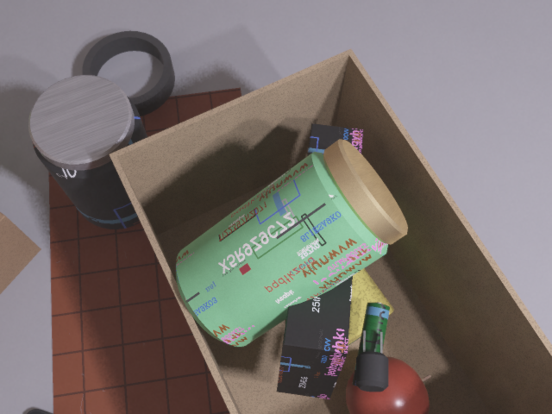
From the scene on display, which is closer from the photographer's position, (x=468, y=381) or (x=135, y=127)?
(x=135, y=127)

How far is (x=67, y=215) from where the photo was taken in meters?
0.614

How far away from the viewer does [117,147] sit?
0.486 m

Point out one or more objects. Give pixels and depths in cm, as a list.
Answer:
- charger (372, 369): 45.4 cm

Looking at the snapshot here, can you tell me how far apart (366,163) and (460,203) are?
0.237 metres

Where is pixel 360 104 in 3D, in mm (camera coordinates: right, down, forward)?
(68, -83, 507)

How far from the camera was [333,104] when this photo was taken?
1.785 feet

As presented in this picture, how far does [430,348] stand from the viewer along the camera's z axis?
22.19 inches

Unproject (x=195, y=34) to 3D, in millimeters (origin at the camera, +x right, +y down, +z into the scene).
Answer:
(-89, -191, 697)

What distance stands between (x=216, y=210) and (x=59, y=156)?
17.6 cm

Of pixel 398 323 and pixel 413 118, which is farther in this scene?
pixel 413 118

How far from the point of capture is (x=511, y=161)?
25.16 inches

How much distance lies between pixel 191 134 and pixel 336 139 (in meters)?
0.110

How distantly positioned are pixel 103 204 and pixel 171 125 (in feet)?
0.463

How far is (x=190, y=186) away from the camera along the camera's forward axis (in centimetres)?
54.7

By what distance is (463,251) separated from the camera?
1.473ft

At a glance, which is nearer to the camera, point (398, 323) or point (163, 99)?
point (398, 323)

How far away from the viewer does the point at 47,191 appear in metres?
0.624
